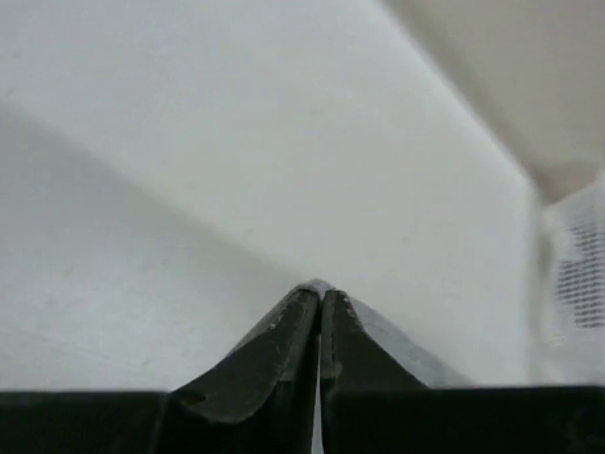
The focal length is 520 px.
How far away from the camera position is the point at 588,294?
28.60 inches

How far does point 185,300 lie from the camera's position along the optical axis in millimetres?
351

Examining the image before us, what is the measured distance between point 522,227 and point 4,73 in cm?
63.1

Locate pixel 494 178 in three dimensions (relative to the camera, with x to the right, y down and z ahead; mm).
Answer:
(255, -64, 673)

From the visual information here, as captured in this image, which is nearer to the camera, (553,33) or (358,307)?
(358,307)

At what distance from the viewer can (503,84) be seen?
0.710 m

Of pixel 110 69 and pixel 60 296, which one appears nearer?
pixel 60 296

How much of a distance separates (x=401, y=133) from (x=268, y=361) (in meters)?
0.486

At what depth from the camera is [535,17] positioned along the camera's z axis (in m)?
0.607

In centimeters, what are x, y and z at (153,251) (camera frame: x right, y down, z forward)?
(-9.6, 1.6, 34.2)

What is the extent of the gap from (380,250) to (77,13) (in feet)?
1.010

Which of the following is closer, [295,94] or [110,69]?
[110,69]

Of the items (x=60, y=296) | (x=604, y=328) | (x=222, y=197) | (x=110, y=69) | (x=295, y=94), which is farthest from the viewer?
(x=604, y=328)

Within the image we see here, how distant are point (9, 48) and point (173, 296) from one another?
173mm

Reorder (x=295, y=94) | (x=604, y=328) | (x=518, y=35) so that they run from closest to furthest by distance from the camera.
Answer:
(x=295, y=94) → (x=518, y=35) → (x=604, y=328)

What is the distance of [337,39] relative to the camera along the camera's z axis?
0.500 m

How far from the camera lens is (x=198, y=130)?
1.246 feet

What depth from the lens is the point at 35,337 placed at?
288 mm

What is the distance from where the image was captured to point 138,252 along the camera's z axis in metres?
0.335

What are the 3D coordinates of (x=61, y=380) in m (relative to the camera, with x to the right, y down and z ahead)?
(-0.134, 0.086, 0.294)

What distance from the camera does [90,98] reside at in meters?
0.332

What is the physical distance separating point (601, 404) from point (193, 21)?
40.8cm

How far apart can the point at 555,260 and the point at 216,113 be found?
605 mm
